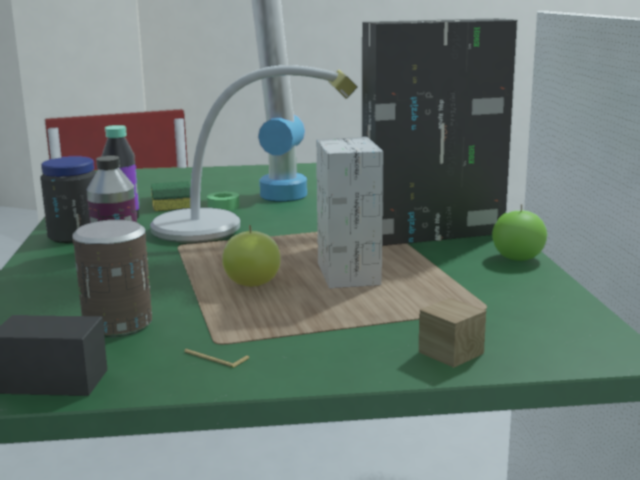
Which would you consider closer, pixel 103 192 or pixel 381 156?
pixel 381 156

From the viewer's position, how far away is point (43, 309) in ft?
3.04

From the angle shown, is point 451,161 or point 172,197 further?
point 172,197

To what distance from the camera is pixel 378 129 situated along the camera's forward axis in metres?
1.08

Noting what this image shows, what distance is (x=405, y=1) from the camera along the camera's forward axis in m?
3.49

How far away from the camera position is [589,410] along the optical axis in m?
1.48

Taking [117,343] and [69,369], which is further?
[117,343]

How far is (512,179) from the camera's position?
11.584 feet

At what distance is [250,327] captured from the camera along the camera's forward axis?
2.839 feet

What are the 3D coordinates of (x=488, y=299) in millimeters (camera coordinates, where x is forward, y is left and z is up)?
(937, -197, -69)

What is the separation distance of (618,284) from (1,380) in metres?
1.00

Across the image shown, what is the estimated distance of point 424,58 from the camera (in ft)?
3.49

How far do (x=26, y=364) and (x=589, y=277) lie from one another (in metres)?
1.05

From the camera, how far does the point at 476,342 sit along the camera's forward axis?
78.7 cm

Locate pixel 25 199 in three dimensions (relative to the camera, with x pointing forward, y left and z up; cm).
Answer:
(465.8, 170.8, 23.5)

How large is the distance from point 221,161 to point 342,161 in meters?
3.21

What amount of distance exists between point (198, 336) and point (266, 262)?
14.4 centimetres

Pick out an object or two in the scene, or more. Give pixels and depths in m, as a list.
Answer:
- jar (66, 196): 1.139 m
- sponge (171, 195): 1.330 m
